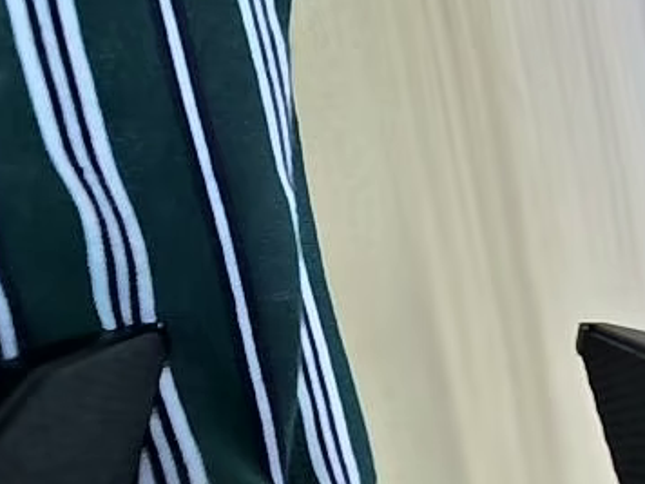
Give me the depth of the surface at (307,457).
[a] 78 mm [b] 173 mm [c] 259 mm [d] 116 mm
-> [d]
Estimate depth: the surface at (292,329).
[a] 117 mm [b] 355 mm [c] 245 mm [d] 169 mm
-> [a]
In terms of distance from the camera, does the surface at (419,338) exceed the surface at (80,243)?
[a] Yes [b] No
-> [a]
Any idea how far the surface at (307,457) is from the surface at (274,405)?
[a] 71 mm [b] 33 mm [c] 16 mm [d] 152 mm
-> [c]
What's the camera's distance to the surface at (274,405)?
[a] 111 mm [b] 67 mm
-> [a]
